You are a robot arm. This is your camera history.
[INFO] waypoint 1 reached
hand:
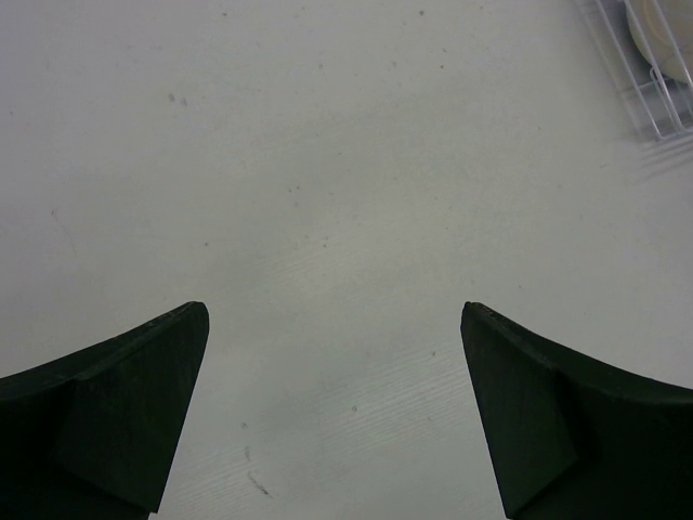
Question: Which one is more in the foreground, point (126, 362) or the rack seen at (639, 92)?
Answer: Point (126, 362).

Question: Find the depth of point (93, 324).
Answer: About 13.1 inches.

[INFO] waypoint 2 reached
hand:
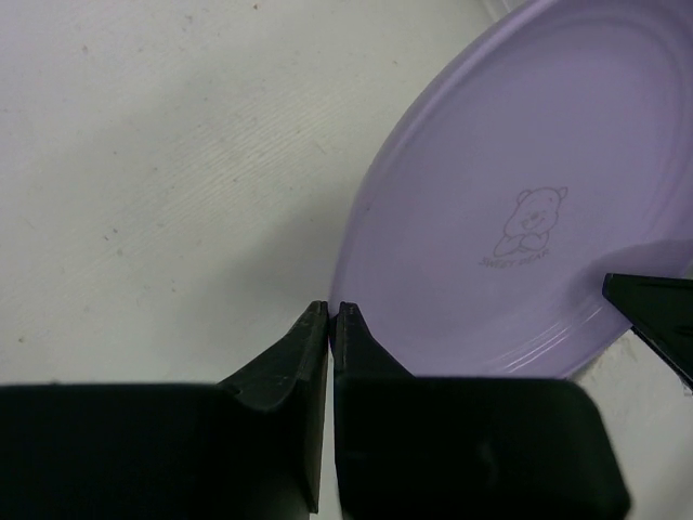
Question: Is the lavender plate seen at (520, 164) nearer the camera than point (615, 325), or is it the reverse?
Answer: The lavender plate seen at (520, 164).

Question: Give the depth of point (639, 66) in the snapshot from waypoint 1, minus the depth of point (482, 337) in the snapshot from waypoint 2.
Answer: 10.7 inches.

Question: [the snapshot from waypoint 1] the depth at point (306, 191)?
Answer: About 15.2 inches.

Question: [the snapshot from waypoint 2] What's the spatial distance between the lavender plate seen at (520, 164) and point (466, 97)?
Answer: About 1.6 inches.

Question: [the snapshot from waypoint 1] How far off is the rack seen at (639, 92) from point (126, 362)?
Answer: About 22.7 inches.

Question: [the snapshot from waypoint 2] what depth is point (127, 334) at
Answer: About 12.0 inches.

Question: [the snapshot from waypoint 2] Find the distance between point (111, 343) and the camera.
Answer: About 11.9 inches.

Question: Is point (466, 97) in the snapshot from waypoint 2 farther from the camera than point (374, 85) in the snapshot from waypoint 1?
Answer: No.

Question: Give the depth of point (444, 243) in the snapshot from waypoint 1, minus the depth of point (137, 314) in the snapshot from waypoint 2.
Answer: 3.8 inches.

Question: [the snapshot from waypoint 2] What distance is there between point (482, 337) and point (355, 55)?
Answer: About 10.4 inches.

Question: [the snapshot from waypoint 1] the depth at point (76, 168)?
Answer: About 13.8 inches.

